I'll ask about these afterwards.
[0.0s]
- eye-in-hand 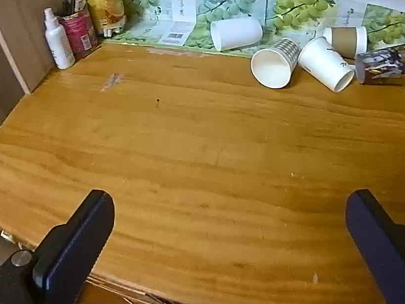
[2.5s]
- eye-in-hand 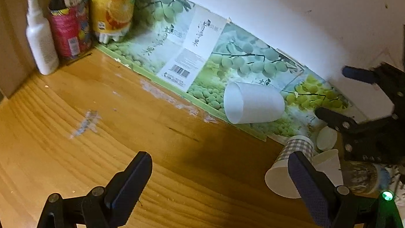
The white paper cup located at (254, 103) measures 0.060 m across.
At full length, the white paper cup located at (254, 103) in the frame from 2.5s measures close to 0.102 m.
